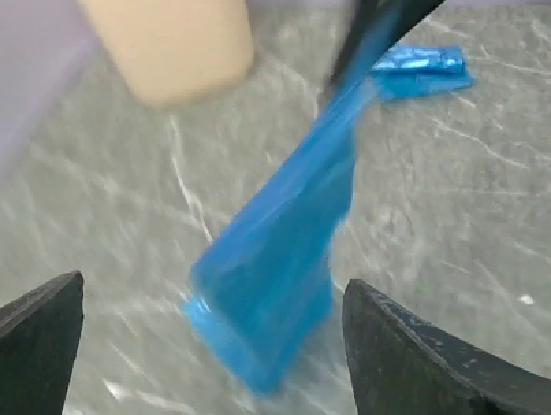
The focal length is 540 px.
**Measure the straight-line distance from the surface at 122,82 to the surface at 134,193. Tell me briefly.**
About 22.3 cm, straight-line.

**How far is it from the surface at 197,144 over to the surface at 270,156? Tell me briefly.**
About 10.0 cm.

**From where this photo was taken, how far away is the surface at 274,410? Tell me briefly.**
46.4 cm, roughly.

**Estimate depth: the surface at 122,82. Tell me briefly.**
78.3 cm, roughly.

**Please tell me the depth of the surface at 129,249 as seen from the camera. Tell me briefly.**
Roughly 59.6 cm from the viewpoint.

